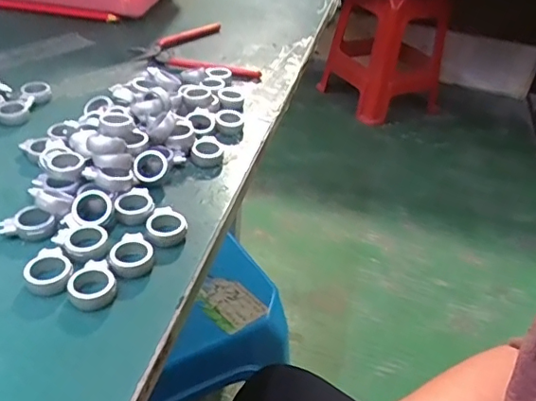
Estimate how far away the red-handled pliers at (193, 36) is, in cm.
58.6
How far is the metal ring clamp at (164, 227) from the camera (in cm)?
35.0
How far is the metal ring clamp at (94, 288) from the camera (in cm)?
30.7
